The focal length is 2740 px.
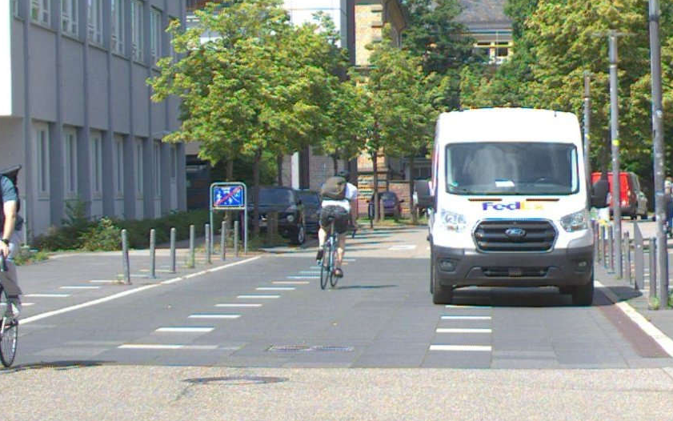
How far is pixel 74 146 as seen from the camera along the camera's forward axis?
68760mm

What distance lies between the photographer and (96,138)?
2857 inches

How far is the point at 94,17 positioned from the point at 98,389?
53.4 metres

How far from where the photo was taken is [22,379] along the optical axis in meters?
19.7

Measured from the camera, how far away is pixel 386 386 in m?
19.4

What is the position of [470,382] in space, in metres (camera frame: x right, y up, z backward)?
(0.97, -1.24, -19.91)

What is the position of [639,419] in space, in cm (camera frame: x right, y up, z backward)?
(187, -129, -1690)

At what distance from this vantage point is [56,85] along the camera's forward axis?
6470 cm

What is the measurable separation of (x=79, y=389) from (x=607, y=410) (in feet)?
12.7

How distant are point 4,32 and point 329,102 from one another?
1029cm

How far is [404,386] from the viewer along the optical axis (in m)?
19.4

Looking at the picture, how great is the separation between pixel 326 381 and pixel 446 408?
2.45 meters

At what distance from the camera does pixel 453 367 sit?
69.5 ft

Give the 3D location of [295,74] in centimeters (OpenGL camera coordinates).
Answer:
(-92, 303, -6187)

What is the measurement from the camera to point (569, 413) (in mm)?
17279

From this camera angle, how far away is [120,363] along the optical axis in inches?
848
